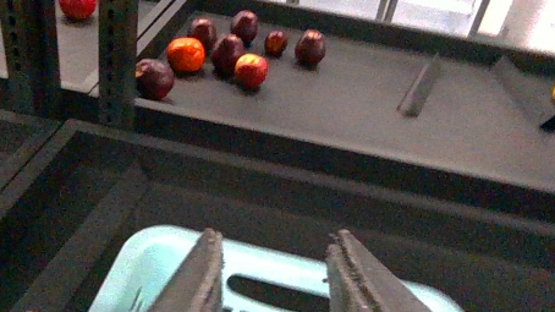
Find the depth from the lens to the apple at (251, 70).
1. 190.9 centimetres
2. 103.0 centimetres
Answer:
2
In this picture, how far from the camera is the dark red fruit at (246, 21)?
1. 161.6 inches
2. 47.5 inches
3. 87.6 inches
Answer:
2
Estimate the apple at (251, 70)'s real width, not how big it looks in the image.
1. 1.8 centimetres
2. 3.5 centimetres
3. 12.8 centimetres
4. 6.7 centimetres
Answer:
4
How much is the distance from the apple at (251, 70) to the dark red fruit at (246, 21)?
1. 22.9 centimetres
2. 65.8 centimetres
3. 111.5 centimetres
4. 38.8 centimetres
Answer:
1
